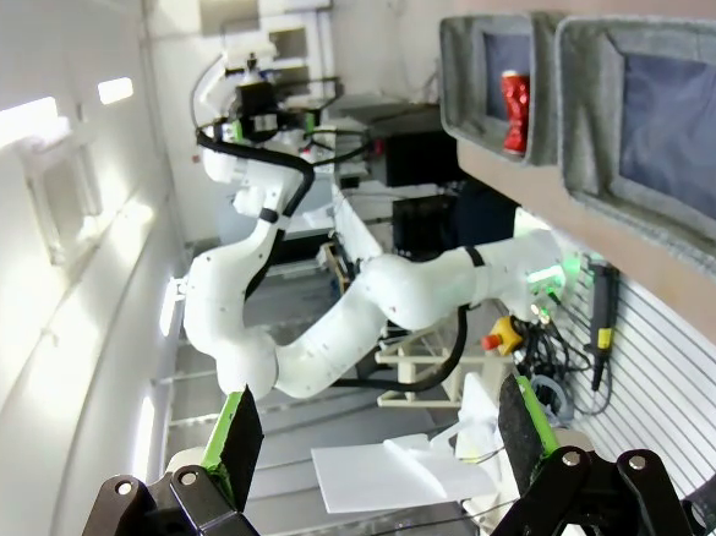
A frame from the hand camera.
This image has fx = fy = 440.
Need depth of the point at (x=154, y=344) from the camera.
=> 3.79 meters
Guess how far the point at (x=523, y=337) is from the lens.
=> 1.05 meters
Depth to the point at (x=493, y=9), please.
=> 0.67 meters
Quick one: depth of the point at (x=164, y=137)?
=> 5.25 meters
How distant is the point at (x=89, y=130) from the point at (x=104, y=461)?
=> 2.42 meters
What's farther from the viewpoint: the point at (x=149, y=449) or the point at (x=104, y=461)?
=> the point at (x=149, y=449)
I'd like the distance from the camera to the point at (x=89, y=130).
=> 2.96 meters
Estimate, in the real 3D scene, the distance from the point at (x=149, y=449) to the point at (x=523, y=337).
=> 2.87 meters
